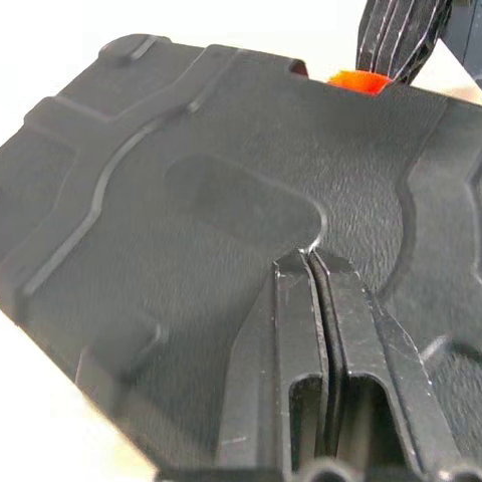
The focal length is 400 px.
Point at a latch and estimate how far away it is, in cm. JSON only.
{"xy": [358, 78], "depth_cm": 13.8}
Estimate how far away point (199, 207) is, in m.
0.146
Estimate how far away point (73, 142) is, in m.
0.175
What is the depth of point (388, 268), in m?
0.115
